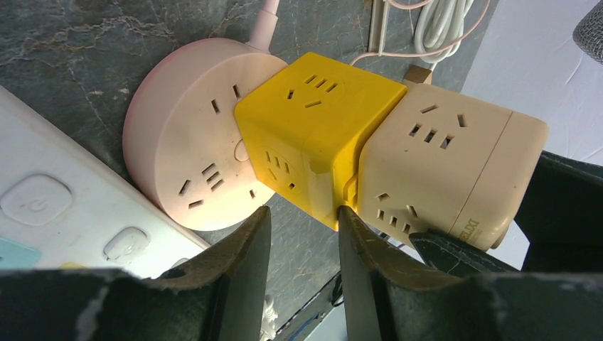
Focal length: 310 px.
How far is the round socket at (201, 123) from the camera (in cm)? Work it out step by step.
Physical span ≈ 9.3 cm
Edges: (191, 228), (210, 38)
Apparent span = √((210 − 191)² + (228 − 38)²) = 191 px
Distance from the camera = focal length × physical span ÷ apparent span = 310 × 9.3 ÷ 191 = 15.1 cm
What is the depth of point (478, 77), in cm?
64.6
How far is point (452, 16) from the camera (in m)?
0.315
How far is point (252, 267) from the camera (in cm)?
9.2
